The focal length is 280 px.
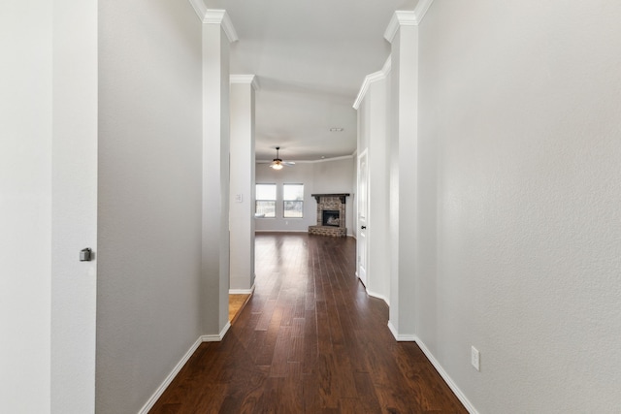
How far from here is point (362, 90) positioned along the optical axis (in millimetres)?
4039

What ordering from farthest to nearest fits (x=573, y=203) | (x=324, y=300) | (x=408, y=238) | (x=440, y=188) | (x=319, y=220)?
(x=319, y=220) → (x=324, y=300) → (x=408, y=238) → (x=440, y=188) → (x=573, y=203)

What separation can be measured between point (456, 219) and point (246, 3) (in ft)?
7.75

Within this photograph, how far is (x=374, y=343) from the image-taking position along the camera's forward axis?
2.43 metres

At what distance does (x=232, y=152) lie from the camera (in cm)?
366

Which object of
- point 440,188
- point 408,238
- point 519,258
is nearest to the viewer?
point 519,258

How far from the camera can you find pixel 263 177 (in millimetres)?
11359

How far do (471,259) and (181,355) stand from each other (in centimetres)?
209

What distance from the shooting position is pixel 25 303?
1.27 m

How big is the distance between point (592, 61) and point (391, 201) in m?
1.79

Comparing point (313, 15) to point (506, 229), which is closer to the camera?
point (506, 229)

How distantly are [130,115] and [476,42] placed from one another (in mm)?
1920

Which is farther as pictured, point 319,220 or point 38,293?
point 319,220

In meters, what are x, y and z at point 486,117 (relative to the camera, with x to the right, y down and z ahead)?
(0.93, -0.47, 1.49)

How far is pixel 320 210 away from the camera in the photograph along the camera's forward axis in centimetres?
1099

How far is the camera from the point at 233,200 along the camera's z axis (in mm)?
3715

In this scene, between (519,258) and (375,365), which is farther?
(375,365)

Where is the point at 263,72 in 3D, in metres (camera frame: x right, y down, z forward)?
(-0.59, -1.70, 3.53)

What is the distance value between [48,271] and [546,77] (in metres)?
2.26

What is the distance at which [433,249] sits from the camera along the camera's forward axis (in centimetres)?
212

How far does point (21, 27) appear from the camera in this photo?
129cm

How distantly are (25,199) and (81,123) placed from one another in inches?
17.5

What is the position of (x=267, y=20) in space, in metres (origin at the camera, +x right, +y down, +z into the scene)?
(-0.39, -1.69, 2.55)
